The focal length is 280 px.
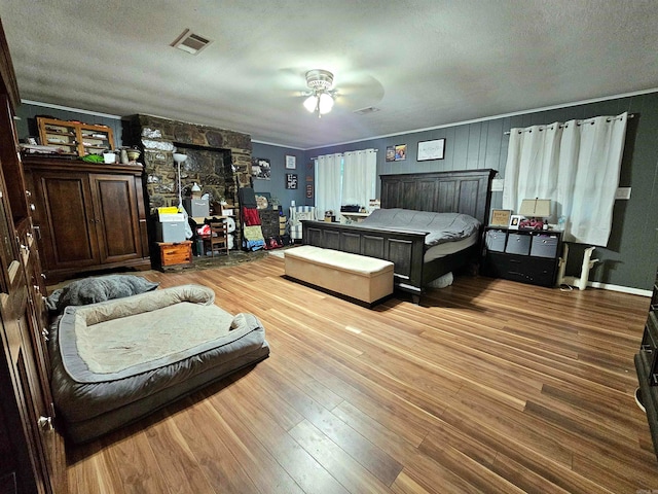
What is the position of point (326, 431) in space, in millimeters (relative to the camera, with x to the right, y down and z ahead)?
(-14, 978, 1476)

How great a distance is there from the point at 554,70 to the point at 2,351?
4.07 meters

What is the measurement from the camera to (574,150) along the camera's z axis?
365 centimetres

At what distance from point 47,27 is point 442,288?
4.55m

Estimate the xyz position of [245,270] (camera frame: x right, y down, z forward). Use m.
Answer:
(-1.36, 0.38, 4.53)

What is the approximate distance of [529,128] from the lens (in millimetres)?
3932

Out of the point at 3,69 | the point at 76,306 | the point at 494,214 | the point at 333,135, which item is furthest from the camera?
the point at 333,135

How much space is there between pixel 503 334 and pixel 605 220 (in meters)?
2.46

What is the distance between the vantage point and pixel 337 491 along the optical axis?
1178 millimetres

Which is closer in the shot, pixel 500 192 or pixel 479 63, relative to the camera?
pixel 479 63

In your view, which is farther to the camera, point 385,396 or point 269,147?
point 269,147

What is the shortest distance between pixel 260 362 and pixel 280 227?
4.96 m

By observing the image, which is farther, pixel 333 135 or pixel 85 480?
pixel 333 135

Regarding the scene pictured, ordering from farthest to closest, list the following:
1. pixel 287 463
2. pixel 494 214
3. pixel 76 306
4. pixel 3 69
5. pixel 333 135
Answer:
pixel 333 135
pixel 494 214
pixel 76 306
pixel 3 69
pixel 287 463

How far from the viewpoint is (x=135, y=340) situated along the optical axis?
2014 millimetres

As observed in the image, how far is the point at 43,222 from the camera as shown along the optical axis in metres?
3.62

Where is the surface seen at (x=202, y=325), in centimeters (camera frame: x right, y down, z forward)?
(-103, 64, 226)

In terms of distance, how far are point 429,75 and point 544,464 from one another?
3.17 m

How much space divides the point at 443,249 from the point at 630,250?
2.29m

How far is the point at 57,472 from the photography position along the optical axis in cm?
117

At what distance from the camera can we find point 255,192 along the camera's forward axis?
257 inches

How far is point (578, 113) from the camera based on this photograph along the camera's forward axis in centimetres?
362

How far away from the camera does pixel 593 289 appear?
3.67 metres
